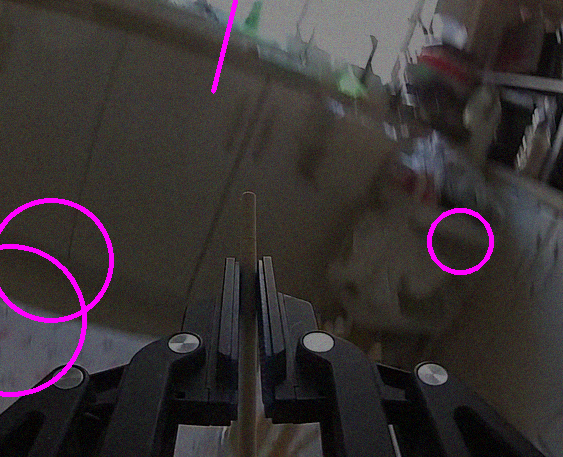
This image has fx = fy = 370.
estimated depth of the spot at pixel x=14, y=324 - 0.300 m
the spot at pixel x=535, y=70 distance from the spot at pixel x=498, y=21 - 0.509 m
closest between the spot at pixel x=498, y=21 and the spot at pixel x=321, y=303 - The spot at pixel x=321, y=303
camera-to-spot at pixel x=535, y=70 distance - 1.058 m
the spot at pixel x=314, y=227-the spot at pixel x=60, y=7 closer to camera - The spot at pixel x=60, y=7
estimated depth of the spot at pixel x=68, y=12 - 0.697 m
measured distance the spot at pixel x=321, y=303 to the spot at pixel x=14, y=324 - 0.865 m
